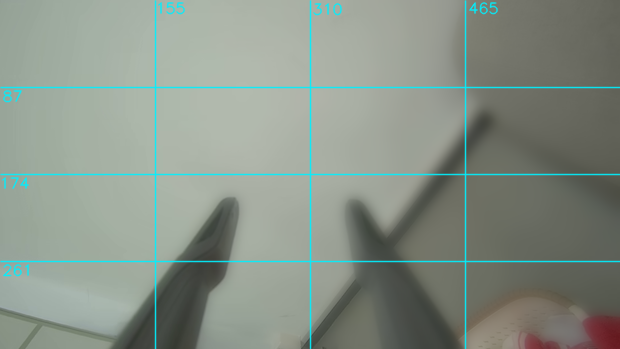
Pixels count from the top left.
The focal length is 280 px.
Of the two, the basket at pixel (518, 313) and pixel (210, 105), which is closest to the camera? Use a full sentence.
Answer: Between the basket at pixel (518, 313) and pixel (210, 105), the one closer to the camera is the basket at pixel (518, 313).
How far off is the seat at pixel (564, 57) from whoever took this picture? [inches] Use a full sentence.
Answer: The camera is separated from the seat at pixel (564, 57) by 8.3 in.
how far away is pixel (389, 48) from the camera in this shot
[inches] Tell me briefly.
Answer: The camera depth at pixel (389, 48) is 22.5 in.
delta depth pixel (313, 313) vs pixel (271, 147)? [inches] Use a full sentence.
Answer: The front-to-back separation from pixel (271, 147) back to pixel (313, 313) is 12.3 in.
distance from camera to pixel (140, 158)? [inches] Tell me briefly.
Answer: Pixel (140, 158) is at a depth of 25.3 in.
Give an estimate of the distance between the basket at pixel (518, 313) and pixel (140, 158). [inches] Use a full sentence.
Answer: The estimated distance from pixel (140, 158) to the basket at pixel (518, 313) is 31.0 in.
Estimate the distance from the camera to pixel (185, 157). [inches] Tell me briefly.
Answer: Pixel (185, 157) has a depth from the camera of 25.6 in.
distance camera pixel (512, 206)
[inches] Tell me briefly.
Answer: Pixel (512, 206) sits 21.7 in from the camera.
